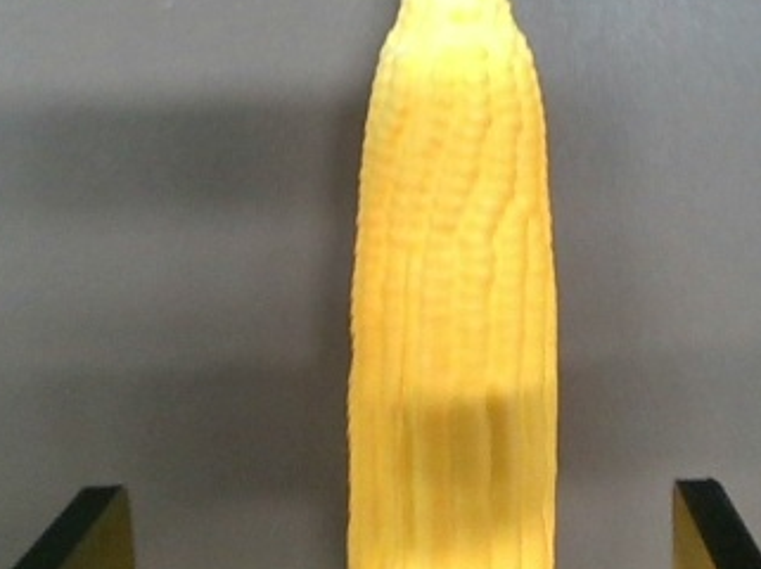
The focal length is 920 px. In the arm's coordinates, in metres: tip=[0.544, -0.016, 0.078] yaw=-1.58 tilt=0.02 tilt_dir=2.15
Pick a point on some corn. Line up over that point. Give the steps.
Corn: at (453, 349)
Going straight down, the gripper lands at: (416, 417)
Error right in the image ≈ 0.009 m
Error up in the image ≈ 0.015 m
Image right, in the arm's axes = (cos(yaw), sin(yaw)) = (cos(-1.58), sin(-1.58)) = (-0.009, -1.000)
Image up, in the arm's axes = (-sin(yaw), cos(yaw)) = (1.000, -0.009)
Move = error right * image right + error up * image up = 0.009 * (-0.009, -1.000) + 0.015 * (1.000, -0.009) = (0.015, -0.009) m
Goal = tip + move = (0.544, -0.016) + (0.015, -0.009) = (0.559, -0.025) m
Distance to move = sqrt(0.015^2 + (-0.009)^2) = 0.017 m
Lined up already (within 0.02 m)? 0.017 < 0.02, so yes
